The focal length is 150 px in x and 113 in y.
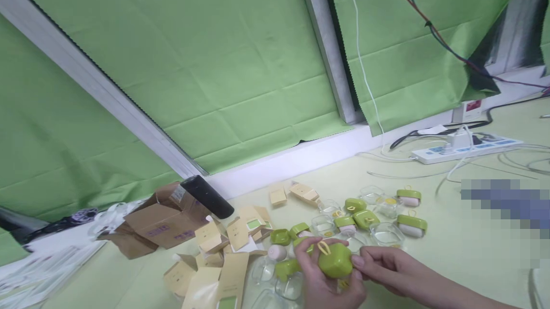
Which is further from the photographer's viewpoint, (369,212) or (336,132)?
(336,132)

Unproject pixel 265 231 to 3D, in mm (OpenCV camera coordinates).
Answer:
(-26, 273, 405)

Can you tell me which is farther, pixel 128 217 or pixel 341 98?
pixel 341 98

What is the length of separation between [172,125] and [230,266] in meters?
0.609

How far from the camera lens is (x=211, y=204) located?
0.509m

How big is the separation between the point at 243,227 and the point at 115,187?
73.4cm

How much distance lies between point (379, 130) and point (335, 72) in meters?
0.339

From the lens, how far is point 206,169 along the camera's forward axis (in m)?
0.721

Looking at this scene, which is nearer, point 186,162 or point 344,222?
point 344,222

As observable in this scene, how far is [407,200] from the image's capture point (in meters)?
0.333

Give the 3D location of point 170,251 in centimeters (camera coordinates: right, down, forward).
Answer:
(-33.0, 41.1, 48.9)

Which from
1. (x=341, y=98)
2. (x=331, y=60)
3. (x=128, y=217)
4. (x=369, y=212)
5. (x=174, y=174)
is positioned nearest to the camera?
(x=369, y=212)

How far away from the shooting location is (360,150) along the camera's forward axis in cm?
63.9

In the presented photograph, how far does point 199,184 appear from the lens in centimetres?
49.7

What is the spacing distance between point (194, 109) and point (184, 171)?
0.332m

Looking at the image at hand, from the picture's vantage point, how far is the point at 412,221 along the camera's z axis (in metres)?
0.284

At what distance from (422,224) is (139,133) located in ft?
2.827

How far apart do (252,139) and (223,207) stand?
367mm

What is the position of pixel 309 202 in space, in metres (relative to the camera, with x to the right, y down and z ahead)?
(0.101, 0.186, 0.443)

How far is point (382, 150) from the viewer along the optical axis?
0.620 meters

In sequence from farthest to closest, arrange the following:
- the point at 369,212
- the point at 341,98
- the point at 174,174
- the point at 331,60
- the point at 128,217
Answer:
the point at 174,174 > the point at 341,98 > the point at 331,60 > the point at 128,217 > the point at 369,212

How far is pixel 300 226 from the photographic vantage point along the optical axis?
1.172 ft

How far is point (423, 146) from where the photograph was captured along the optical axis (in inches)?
21.83
